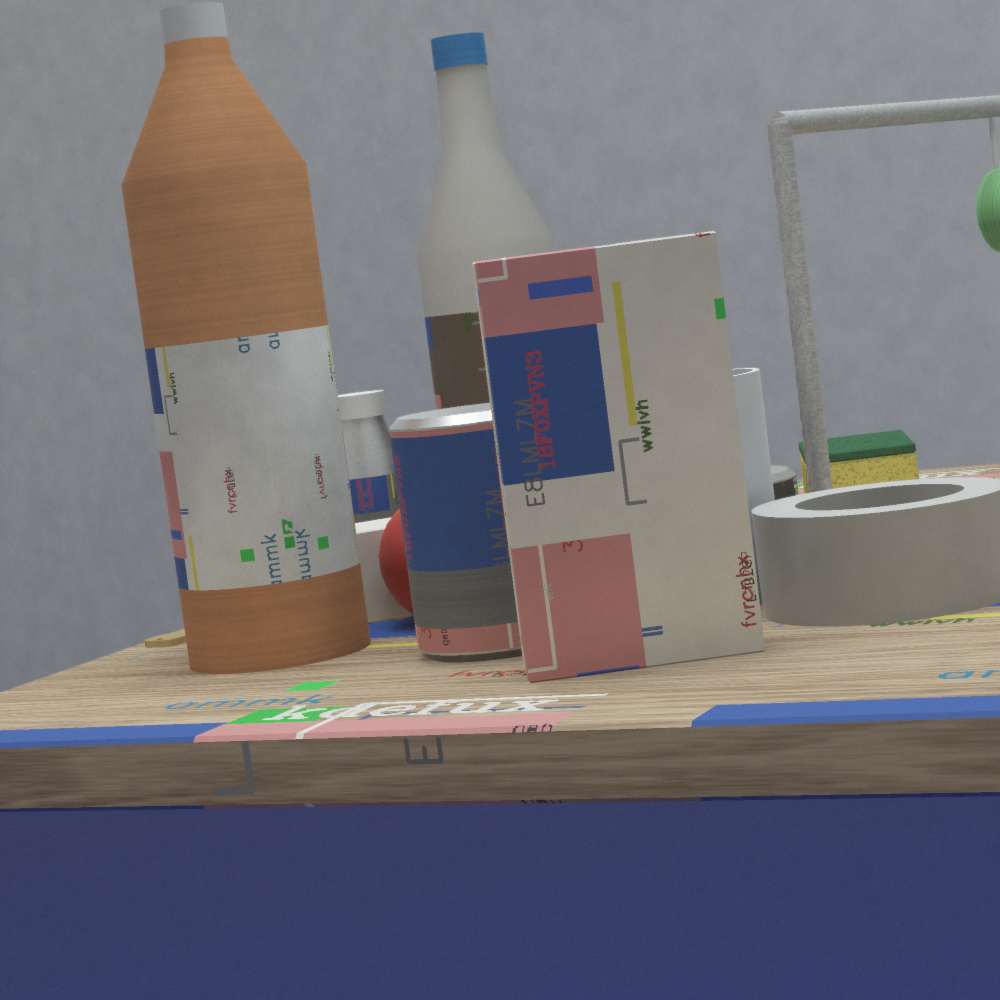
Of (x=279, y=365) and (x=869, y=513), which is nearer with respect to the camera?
(x=869, y=513)

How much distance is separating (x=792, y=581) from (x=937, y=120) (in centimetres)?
36.2

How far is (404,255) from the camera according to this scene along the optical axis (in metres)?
5.19

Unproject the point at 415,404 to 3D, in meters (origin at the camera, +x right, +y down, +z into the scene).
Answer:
(-0.189, -0.214, 5.237)

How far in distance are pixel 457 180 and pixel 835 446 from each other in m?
0.31

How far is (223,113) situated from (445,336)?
24.3cm

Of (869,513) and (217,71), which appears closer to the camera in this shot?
(869,513)

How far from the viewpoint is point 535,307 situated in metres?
0.95

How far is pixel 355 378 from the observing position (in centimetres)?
532.0

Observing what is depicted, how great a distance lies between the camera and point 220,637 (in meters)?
1.09

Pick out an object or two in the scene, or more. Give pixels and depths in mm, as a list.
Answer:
- box (619, 456): 960 mm

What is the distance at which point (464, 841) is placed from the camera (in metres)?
4.39

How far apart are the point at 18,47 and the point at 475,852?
255.1 centimetres

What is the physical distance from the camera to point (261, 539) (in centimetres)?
108.3

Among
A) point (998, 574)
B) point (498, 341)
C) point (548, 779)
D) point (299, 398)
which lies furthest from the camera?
point (299, 398)

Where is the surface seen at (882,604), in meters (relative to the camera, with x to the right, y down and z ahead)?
(0.164, 0.045, 1.002)

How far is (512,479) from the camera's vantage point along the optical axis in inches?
37.75

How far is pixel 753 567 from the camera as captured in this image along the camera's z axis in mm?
967
